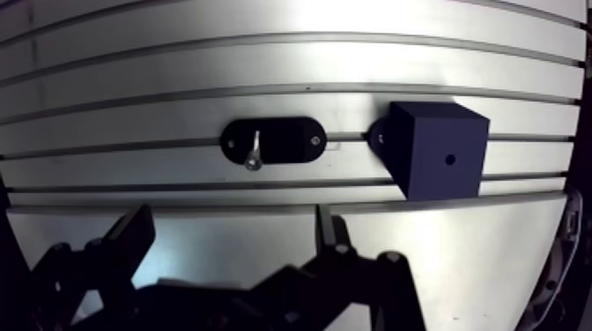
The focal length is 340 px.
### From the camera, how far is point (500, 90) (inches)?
Approx. 12.3 in

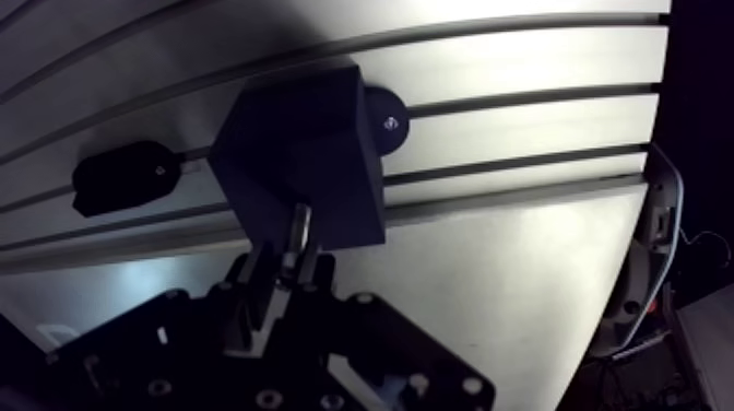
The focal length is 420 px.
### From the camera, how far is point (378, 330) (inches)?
Approx. 4.5 in

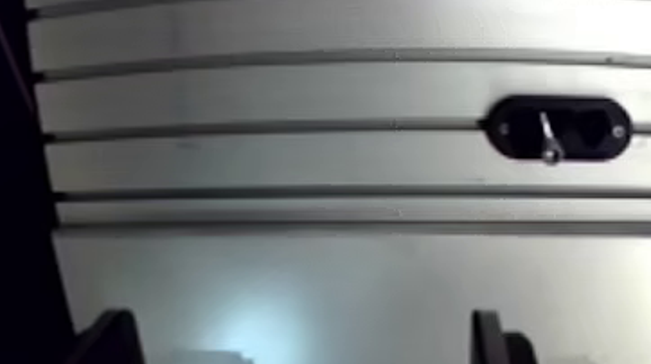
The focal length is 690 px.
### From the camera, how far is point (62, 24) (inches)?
Approx. 19.5 in

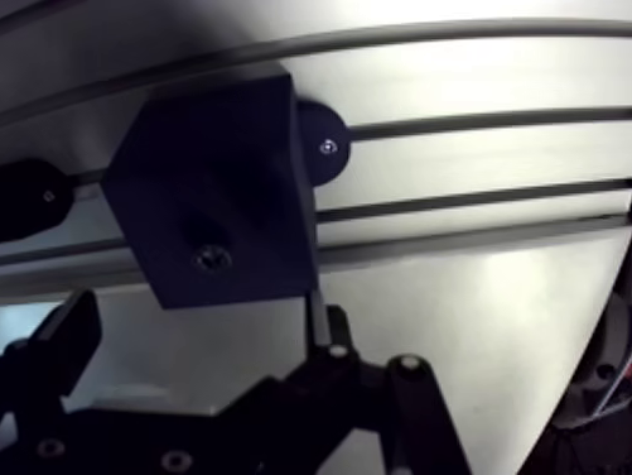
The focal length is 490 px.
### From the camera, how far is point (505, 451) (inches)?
Approx. 18.7 in

